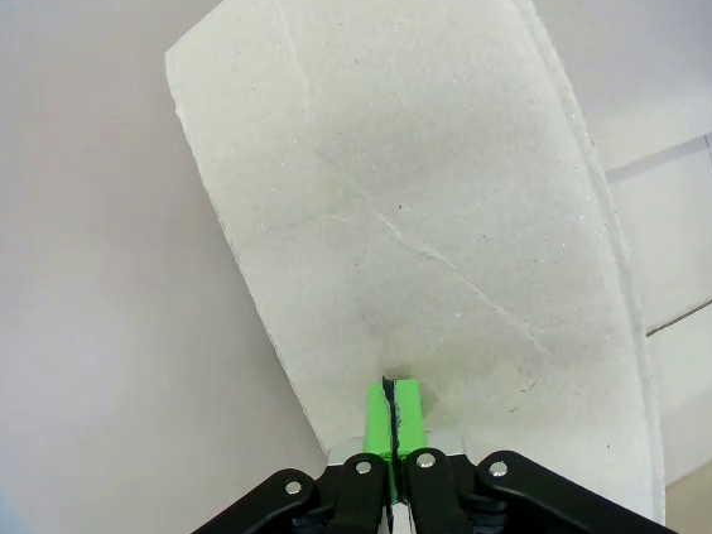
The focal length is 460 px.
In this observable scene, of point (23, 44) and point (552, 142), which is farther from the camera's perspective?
point (23, 44)

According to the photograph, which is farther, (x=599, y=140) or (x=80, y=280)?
(x=80, y=280)

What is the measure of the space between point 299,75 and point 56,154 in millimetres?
192

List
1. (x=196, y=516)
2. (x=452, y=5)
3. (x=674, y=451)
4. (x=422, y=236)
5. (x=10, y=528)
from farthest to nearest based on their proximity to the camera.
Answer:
1. (x=10, y=528)
2. (x=196, y=516)
3. (x=674, y=451)
4. (x=422, y=236)
5. (x=452, y=5)

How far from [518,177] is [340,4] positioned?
7.7 centimetres

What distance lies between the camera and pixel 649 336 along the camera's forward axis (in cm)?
22.0

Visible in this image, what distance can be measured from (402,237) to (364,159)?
2.7 cm

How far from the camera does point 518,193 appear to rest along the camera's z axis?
0.407 feet

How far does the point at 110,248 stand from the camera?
241 millimetres

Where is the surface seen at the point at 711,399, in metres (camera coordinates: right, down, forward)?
(0.231, 0.084, 0.223)

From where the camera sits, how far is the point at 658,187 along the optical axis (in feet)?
0.69

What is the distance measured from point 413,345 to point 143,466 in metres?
0.23

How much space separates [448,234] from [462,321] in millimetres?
28

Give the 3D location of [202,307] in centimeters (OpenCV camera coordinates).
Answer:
(-8.5, 2.2, 24.2)

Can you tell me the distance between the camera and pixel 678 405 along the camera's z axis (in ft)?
0.74

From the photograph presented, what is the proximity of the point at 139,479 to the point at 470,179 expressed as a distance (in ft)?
0.95

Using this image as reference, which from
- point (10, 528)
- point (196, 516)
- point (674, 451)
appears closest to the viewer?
point (674, 451)

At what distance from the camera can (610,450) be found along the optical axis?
13.3 centimetres

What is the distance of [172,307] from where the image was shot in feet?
0.80

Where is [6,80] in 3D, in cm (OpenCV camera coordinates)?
(-23.9, -13.0, 22.8)

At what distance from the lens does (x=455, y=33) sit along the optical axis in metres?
0.12

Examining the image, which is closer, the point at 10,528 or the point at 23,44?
the point at 23,44

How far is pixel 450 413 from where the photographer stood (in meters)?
0.15
